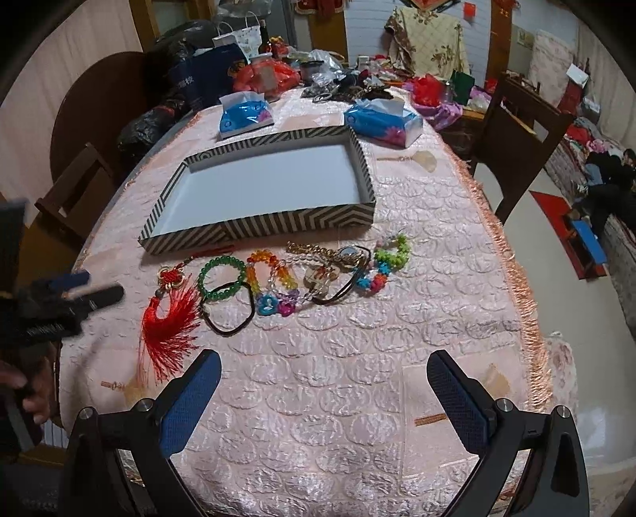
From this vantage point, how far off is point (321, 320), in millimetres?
232 millimetres
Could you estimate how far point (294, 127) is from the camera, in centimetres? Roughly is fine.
47 centimetres
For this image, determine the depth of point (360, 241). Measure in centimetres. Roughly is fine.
28 centimetres
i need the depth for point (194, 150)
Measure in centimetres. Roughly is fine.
48 centimetres
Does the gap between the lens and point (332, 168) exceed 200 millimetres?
yes
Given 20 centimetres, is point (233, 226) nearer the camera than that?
no
